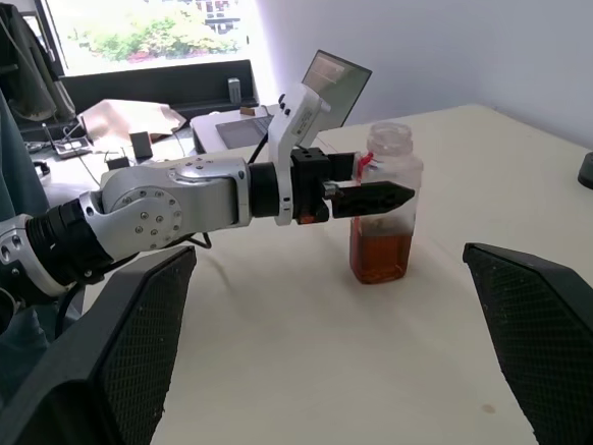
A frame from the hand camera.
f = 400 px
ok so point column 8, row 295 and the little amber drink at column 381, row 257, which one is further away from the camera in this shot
the little amber drink at column 381, row 257
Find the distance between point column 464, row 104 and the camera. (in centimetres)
82 centimetres
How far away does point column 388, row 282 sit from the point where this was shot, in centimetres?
40 centimetres
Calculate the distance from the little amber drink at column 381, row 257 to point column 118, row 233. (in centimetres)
23 centimetres
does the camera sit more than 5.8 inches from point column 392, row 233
yes
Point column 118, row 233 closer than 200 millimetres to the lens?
no
